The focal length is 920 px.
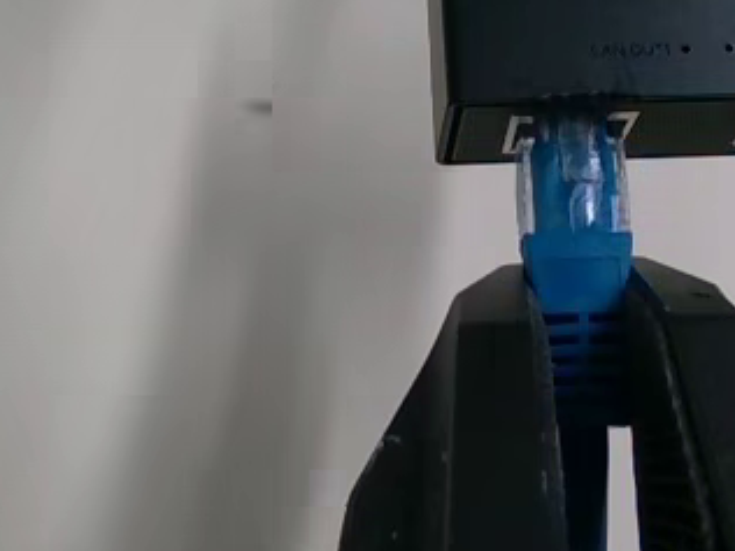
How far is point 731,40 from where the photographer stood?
91mm

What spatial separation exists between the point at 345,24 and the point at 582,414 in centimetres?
13.0

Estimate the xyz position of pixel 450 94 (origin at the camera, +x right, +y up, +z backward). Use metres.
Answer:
(0.008, 0.018, -0.092)

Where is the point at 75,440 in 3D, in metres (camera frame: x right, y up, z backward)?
(-0.045, -0.026, -0.153)

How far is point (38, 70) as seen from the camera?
156mm

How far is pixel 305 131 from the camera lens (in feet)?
0.618

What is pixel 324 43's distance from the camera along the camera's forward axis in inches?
7.64

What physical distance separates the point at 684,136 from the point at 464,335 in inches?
1.54

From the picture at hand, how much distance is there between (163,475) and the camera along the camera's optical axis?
16.2cm

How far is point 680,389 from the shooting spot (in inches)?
2.82

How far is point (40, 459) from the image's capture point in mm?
150

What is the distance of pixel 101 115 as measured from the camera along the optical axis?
162mm

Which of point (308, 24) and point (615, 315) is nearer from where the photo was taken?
point (615, 315)

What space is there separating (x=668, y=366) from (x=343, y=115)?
0.131 metres

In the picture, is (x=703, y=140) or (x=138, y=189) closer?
(x=703, y=140)

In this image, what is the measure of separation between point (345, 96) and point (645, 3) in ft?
0.358

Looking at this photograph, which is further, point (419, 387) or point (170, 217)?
point (170, 217)

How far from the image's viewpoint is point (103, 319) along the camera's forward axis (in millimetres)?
159

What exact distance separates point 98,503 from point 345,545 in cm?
9.8

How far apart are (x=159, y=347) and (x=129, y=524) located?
0.029m

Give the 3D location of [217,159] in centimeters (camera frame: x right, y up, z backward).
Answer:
(-2.8, 2.2, -17.5)
